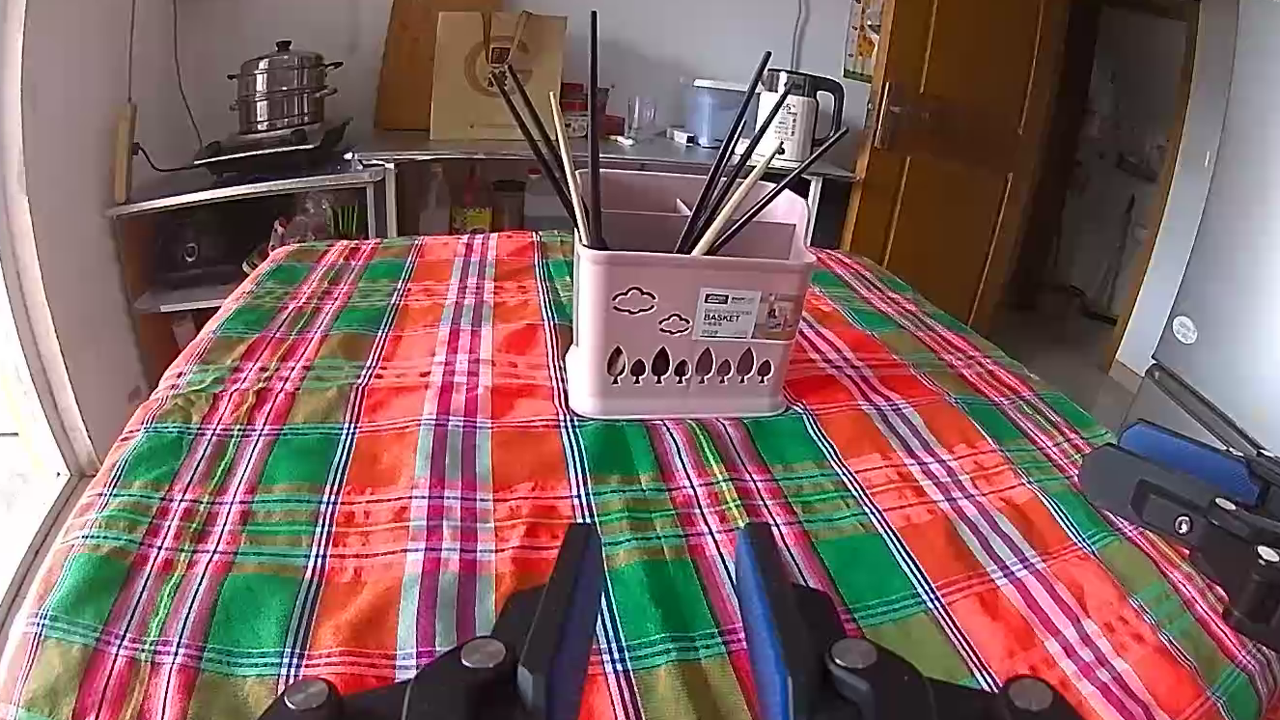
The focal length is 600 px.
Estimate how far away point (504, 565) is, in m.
0.261
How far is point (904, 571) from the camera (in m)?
0.285
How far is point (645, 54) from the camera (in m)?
1.533
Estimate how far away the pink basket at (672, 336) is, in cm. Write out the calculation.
Physical size: about 14.2 cm
Edge pixels: (574, 291), (801, 309)
Apparent size = sqrt((801 - 574)^2 + (309 - 291)^2) = 228 px
Distance from the camera = focal length * physical size / apparent size = 600 * 14.2 / 228 = 37.4 cm
